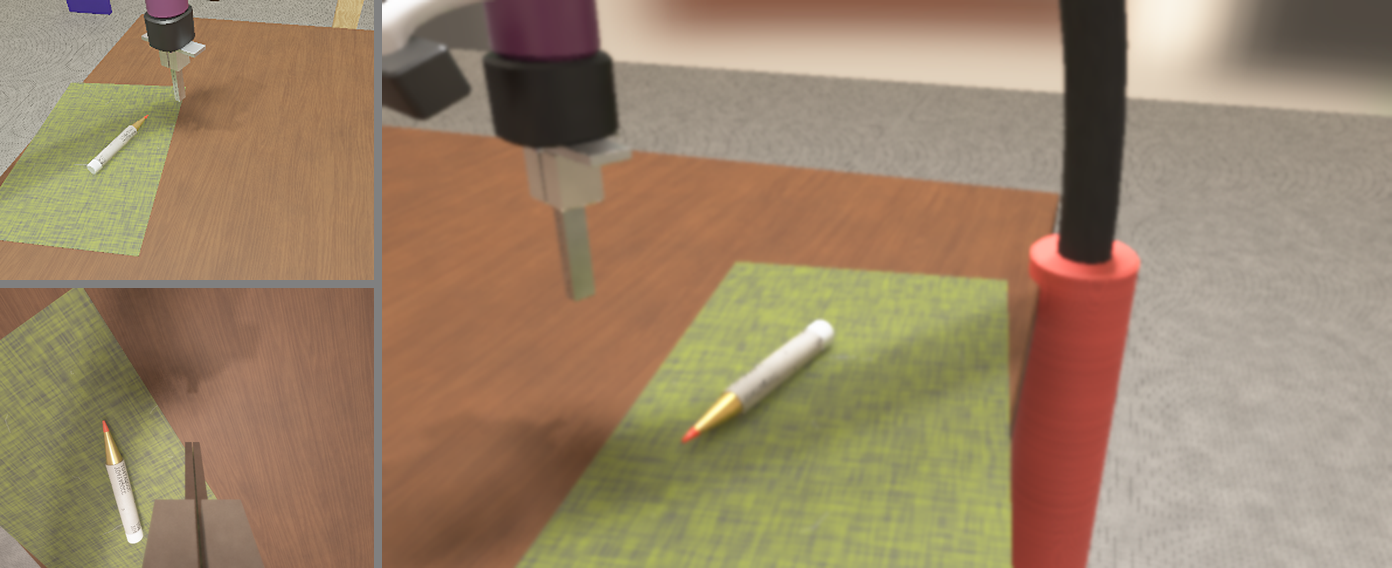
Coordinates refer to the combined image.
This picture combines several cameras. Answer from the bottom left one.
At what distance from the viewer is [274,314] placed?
0.182 metres

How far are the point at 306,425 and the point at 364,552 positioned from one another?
0.684 ft

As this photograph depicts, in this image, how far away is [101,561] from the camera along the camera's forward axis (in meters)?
0.273

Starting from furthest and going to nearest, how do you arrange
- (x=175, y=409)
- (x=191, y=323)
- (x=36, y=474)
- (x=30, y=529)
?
(x=30, y=529) → (x=36, y=474) → (x=175, y=409) → (x=191, y=323)

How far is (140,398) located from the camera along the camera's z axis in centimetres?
20.3

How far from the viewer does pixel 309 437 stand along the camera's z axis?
0.222 m

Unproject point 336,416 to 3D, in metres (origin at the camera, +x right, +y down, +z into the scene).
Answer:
(0.150, -0.012, 0.215)

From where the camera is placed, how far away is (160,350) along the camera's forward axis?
19.0cm

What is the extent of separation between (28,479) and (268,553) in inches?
11.70

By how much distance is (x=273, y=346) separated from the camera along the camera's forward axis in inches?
7.52

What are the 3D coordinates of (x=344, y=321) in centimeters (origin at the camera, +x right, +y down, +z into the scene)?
(13.6, -9.2, 18.6)

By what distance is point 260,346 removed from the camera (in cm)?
19.1

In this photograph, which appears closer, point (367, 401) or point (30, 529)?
point (367, 401)

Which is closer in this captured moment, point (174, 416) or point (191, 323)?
point (191, 323)

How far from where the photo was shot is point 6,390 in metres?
0.198

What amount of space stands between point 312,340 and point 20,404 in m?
0.273

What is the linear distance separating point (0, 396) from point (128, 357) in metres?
0.126
